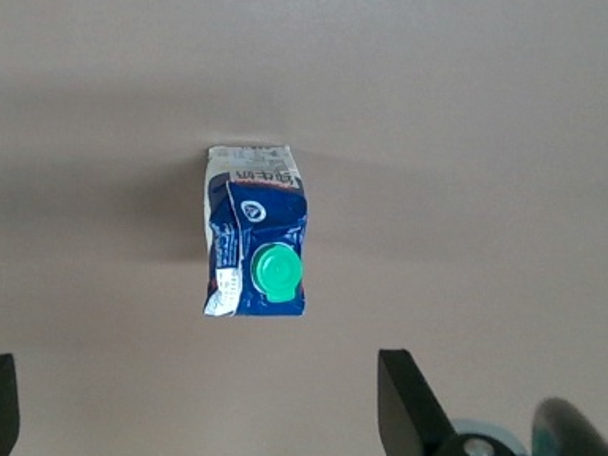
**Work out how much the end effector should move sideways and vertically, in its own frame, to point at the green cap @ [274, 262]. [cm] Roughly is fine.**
right 4 centimetres, down 4 centimetres

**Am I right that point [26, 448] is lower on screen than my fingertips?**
yes

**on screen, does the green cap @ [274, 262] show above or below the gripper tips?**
above

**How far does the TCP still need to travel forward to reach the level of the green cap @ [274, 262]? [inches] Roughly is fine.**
9 inches

